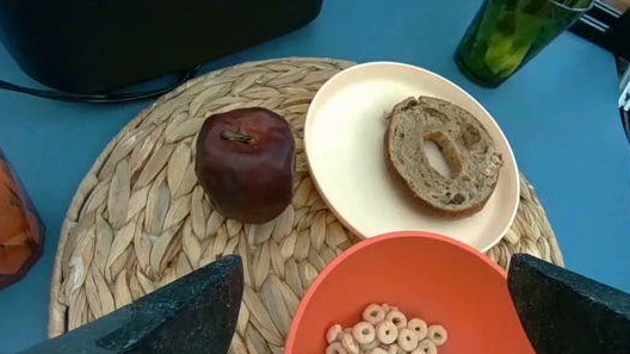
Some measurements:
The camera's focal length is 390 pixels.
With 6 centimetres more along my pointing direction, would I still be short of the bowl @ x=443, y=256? yes
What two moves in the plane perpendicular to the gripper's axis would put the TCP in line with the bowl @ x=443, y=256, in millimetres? You'd move 44 millimetres to the right and 49 millimetres down.
